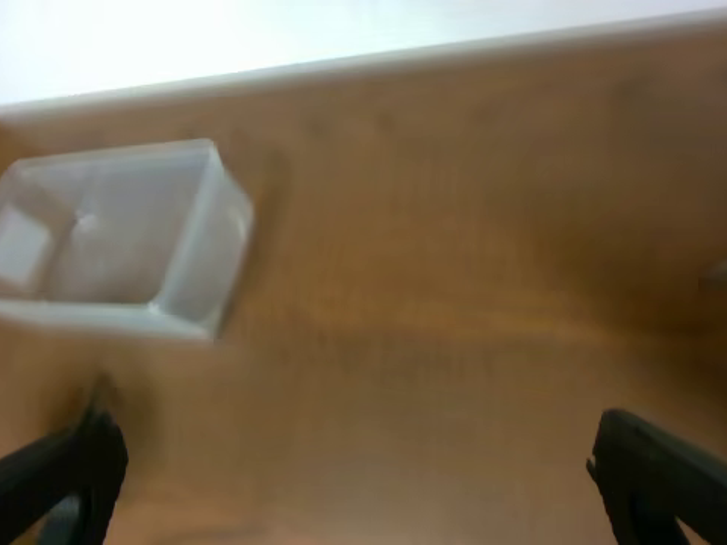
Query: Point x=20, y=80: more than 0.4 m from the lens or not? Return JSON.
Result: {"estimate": true}
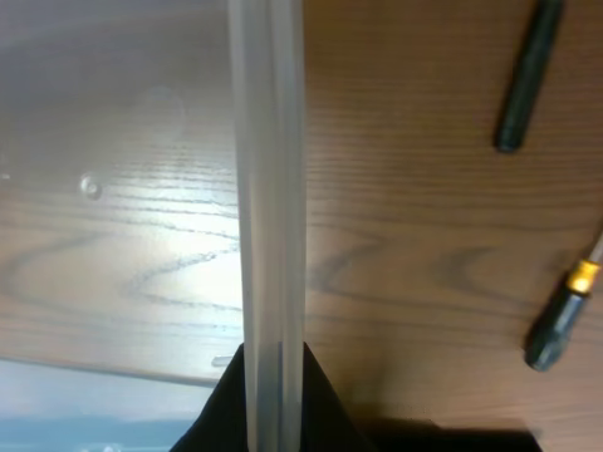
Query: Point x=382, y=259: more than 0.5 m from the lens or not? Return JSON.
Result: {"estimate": false}
